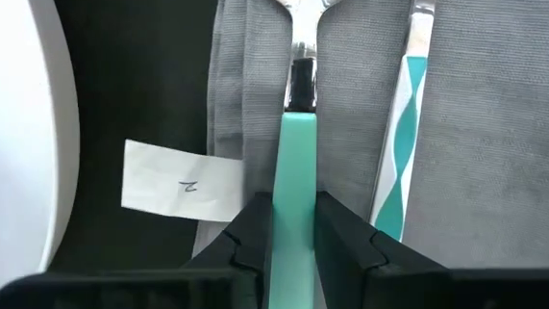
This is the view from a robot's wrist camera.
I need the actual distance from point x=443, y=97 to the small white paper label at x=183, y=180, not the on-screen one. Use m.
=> 0.086 m
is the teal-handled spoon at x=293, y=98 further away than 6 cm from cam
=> yep
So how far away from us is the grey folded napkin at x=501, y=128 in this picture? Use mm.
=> 96 mm
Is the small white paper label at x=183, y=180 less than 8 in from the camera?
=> yep
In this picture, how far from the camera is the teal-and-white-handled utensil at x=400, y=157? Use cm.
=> 9.8 cm
